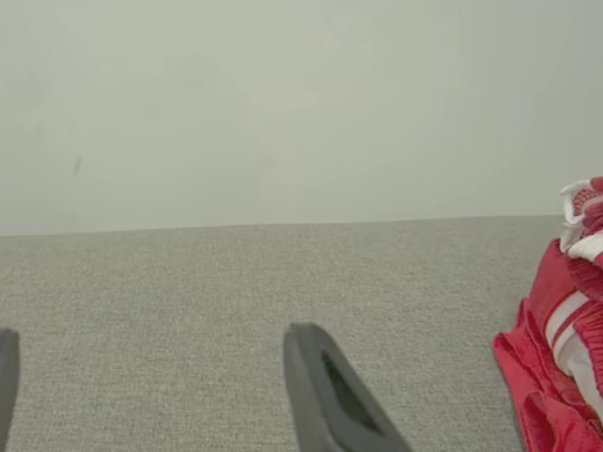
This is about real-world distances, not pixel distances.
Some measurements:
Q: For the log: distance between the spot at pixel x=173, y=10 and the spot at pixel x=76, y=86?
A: about 11 cm
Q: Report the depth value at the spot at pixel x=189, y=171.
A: about 66 cm
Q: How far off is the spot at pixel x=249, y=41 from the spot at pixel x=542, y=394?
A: about 45 cm
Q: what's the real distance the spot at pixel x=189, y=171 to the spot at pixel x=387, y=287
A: about 32 cm
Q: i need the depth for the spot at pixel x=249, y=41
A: about 62 cm
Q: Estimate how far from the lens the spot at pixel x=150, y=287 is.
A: about 38 cm
